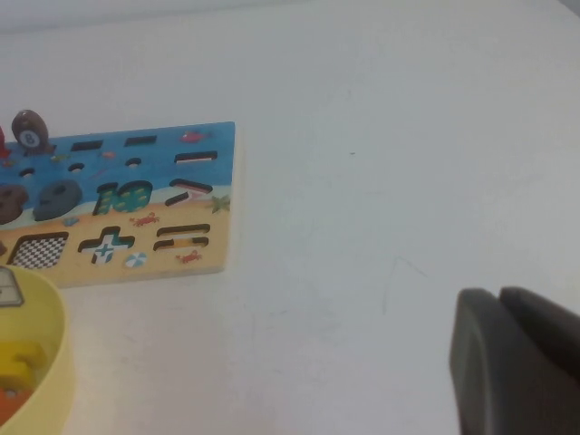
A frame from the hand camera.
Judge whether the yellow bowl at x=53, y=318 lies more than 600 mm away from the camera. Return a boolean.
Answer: False
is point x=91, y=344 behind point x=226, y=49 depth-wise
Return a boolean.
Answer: False
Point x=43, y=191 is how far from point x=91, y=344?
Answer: 154 mm
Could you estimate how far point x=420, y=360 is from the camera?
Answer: 269 mm
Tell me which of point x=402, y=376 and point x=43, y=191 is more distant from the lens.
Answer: Point x=43, y=191
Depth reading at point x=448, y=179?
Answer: 379 mm
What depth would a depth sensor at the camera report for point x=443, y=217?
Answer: 349 mm
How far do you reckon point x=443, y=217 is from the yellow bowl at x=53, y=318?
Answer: 236 mm
